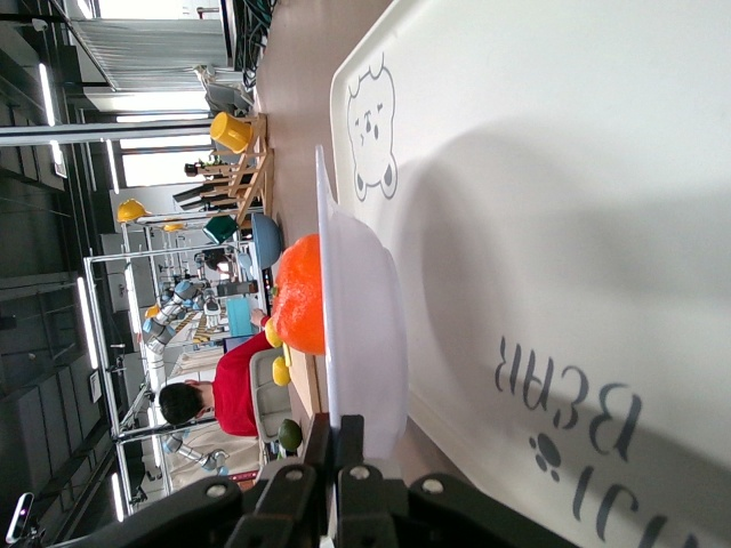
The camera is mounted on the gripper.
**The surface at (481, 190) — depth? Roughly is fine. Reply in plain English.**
8 inches from the camera.

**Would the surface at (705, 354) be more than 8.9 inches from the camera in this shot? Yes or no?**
No

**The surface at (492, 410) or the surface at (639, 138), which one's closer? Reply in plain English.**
It's the surface at (639, 138).

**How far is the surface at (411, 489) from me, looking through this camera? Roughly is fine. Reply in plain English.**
Roughly 4 inches from the viewpoint.

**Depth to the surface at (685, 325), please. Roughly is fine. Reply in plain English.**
Close to 5 inches.

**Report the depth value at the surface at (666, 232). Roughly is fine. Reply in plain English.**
5 inches.

